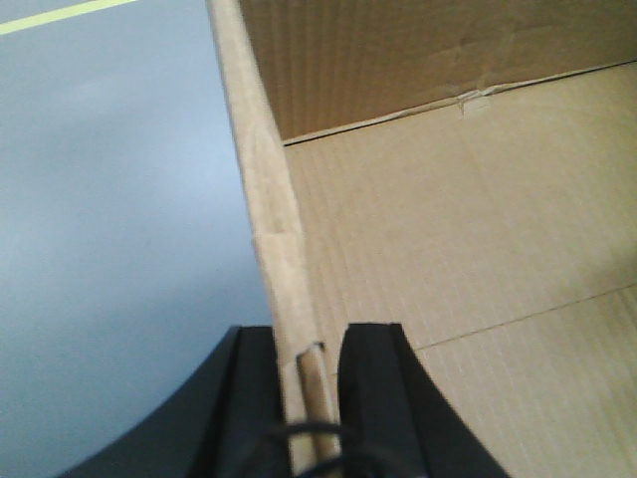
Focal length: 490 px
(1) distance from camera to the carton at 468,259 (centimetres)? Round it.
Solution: Around 30 centimetres
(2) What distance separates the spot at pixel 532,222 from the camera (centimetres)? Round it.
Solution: Around 31 centimetres
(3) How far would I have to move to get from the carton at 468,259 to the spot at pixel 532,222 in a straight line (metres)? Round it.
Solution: Around 0.05 metres
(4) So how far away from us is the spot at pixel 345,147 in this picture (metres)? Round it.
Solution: Around 0.32 metres
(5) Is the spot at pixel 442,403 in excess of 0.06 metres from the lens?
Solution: Yes
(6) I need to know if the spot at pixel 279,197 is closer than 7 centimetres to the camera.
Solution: No
